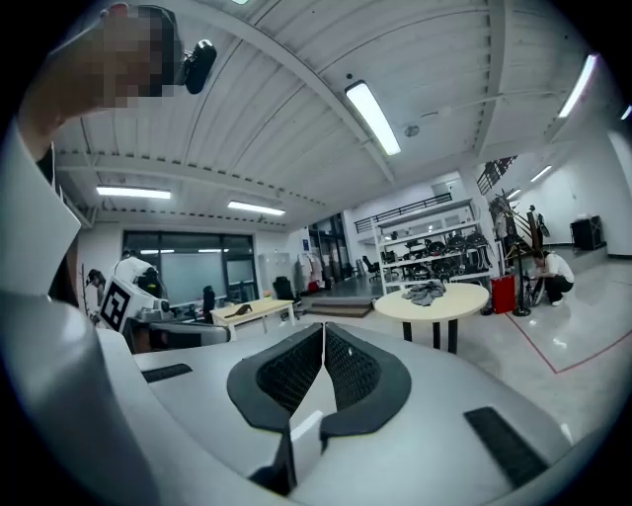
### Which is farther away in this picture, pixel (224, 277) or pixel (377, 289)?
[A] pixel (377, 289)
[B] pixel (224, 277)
A

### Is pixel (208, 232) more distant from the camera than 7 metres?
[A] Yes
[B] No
B

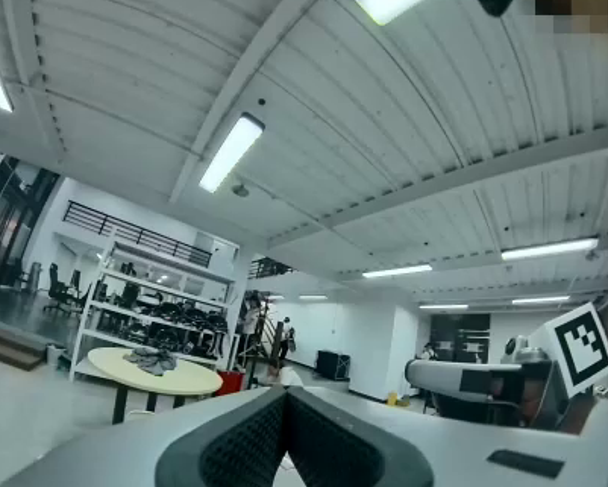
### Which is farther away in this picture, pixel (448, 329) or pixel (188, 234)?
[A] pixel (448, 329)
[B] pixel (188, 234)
B

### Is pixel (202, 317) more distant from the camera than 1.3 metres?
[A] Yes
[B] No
A

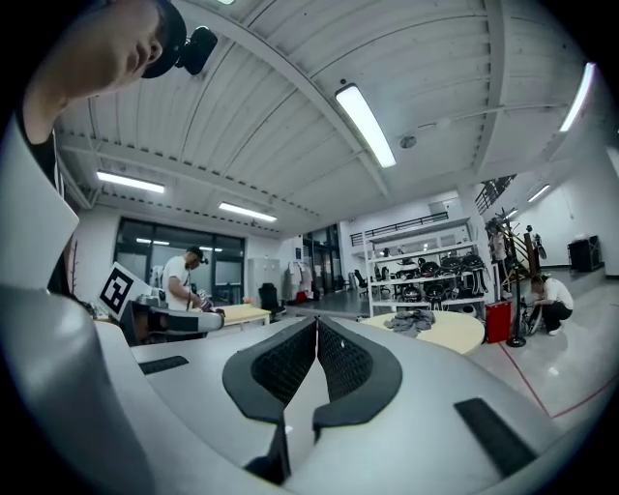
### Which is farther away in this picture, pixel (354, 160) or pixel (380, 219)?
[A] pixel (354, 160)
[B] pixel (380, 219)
B

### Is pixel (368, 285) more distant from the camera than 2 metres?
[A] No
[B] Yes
B

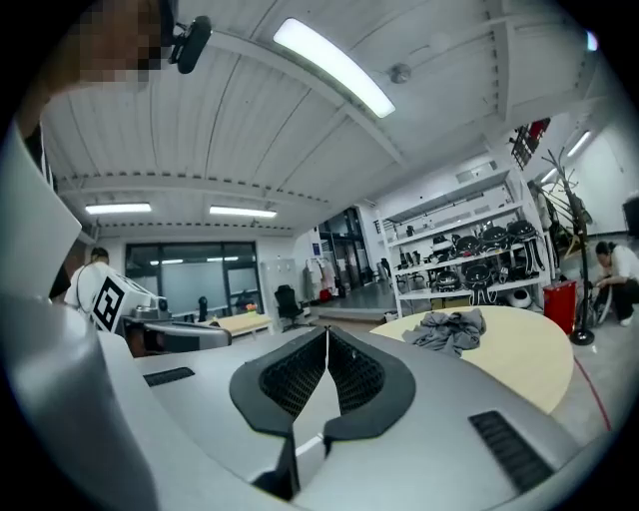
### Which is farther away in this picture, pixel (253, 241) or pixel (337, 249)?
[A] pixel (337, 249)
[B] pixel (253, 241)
A

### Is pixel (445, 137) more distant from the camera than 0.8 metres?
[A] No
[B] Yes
B

